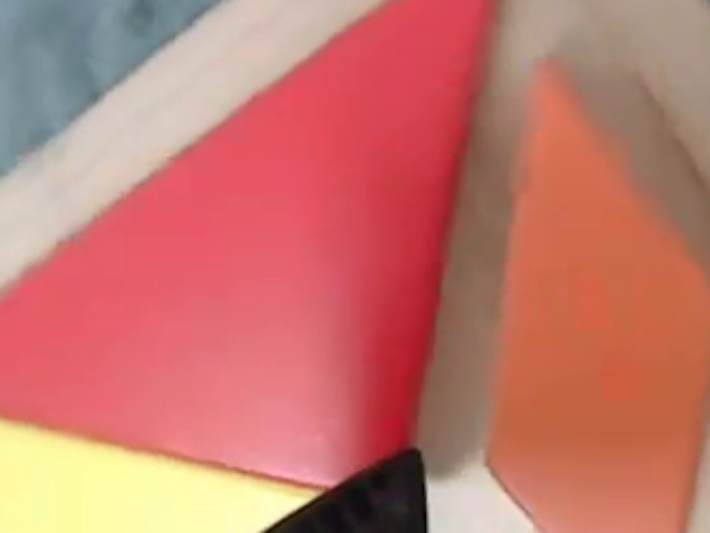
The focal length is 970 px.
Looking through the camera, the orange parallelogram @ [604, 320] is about 0.120 m away.
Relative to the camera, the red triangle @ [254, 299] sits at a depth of 0.132 m.
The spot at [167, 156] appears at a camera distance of 0.131 m.
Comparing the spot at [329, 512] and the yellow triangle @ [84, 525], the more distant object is the yellow triangle @ [84, 525].
